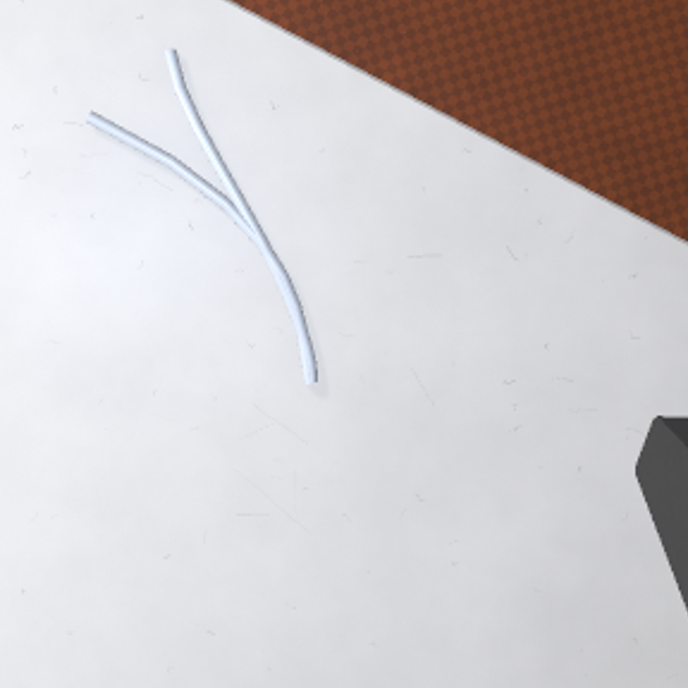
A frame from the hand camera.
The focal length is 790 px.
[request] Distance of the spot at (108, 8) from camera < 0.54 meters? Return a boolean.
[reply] True
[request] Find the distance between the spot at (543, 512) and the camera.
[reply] Approx. 0.417 meters.
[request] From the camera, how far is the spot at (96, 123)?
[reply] Approx. 0.356 meters.
